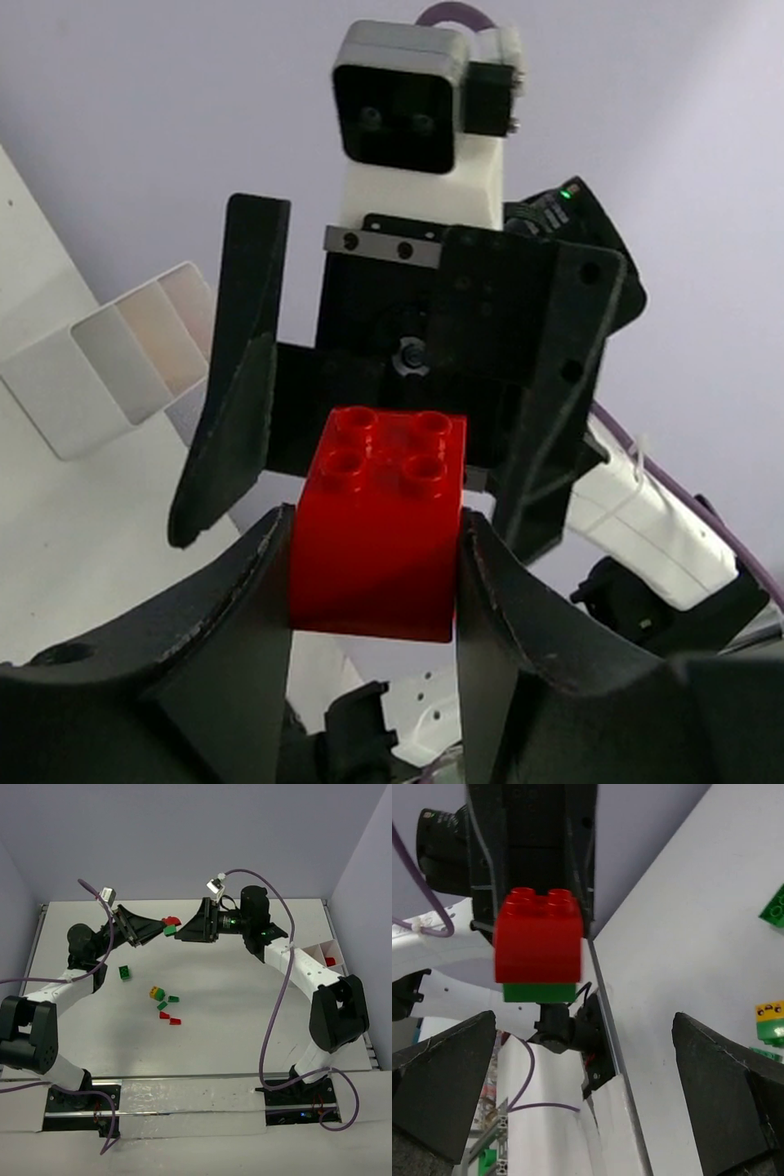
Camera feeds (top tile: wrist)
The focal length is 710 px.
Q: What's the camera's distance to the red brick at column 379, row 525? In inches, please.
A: 5.2
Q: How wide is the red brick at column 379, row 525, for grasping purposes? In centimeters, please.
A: 3.1
